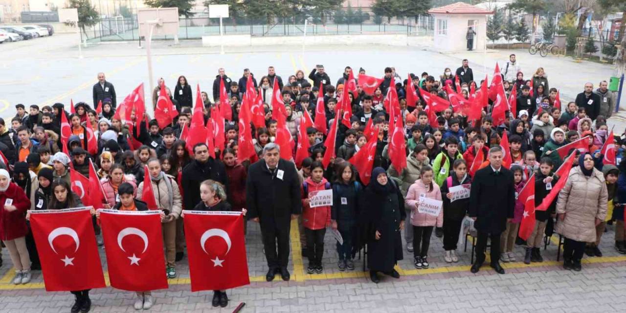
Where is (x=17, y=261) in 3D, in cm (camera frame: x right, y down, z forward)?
(-372, 133, 675)

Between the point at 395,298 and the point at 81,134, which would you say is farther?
the point at 81,134

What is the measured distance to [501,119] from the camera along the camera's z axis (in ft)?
35.8

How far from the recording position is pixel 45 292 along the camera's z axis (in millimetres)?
6492

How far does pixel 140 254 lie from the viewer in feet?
19.4

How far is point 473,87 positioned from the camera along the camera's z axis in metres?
12.9

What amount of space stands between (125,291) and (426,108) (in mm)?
7289

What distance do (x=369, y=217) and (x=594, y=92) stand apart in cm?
899

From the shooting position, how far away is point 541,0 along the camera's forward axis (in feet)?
151

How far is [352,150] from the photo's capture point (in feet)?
27.1

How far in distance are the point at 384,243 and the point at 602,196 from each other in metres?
2.81

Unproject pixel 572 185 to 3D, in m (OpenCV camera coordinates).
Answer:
(3.26, 0.36, 6.70)

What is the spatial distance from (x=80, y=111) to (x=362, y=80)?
20.8ft

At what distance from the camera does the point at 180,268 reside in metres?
7.09

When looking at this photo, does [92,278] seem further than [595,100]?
No

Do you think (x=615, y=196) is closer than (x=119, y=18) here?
Yes

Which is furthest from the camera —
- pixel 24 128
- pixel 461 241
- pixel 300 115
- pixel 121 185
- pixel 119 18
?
pixel 119 18

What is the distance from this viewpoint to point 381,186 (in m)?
6.24

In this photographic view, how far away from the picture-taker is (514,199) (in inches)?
263

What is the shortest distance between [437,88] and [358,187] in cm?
834

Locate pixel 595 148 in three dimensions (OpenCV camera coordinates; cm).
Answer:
(480, -14, 908)

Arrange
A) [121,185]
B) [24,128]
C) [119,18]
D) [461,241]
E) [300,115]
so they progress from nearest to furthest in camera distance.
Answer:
[121,185], [461,241], [24,128], [300,115], [119,18]

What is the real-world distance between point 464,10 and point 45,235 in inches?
1482
